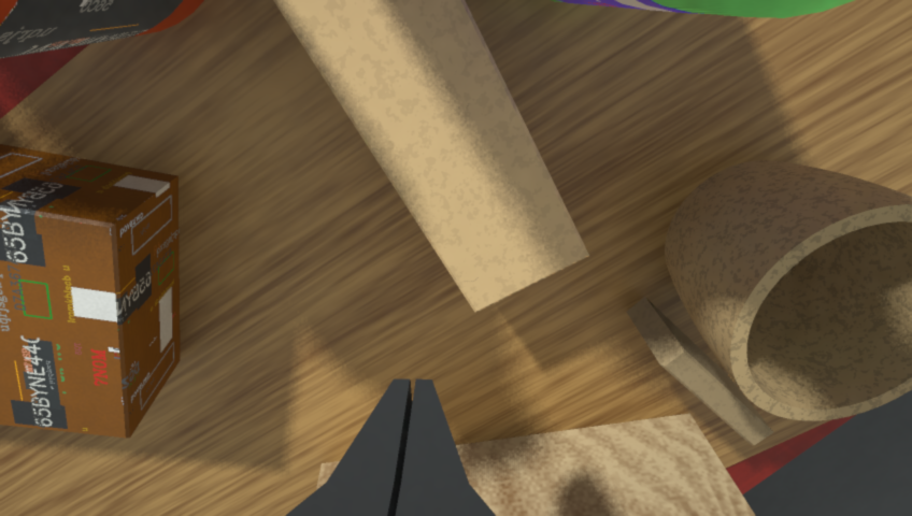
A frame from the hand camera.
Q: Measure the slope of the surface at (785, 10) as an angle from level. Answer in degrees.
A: 66
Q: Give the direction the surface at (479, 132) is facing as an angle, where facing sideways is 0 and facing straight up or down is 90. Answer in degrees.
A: 90
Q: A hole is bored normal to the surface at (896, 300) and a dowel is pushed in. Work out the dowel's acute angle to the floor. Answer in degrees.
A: 4
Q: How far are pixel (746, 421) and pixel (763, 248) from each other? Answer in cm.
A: 8
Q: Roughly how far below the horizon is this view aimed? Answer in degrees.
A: 63
